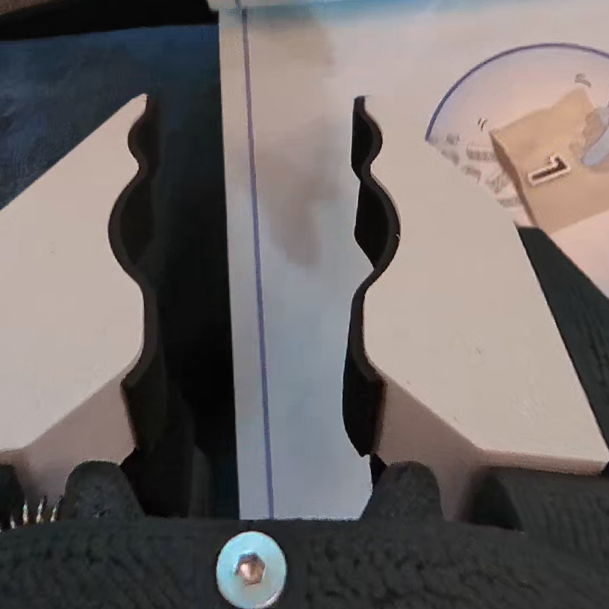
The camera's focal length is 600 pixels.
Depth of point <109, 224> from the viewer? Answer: 9.1 cm
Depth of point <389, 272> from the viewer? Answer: 8.7 cm
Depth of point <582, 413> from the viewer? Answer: 7.4 cm
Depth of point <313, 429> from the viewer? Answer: 17.1 cm
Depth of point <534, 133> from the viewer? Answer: 16.2 cm
